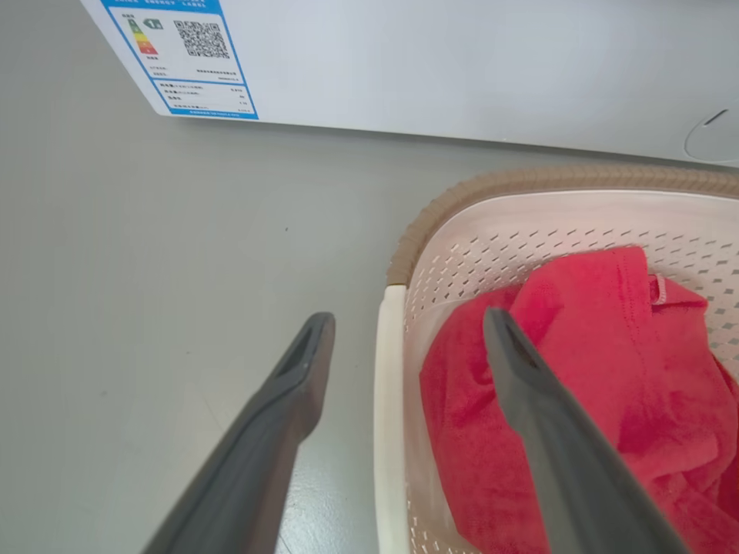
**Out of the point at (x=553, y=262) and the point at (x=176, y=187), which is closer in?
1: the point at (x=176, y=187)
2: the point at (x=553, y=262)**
2

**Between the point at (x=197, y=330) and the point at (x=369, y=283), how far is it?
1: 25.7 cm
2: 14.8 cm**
2

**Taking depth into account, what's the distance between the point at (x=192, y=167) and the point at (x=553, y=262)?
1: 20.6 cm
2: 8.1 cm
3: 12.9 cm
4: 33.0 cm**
4

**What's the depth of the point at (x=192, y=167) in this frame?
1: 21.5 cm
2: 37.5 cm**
2

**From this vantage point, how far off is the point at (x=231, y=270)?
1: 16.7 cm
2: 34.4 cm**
2

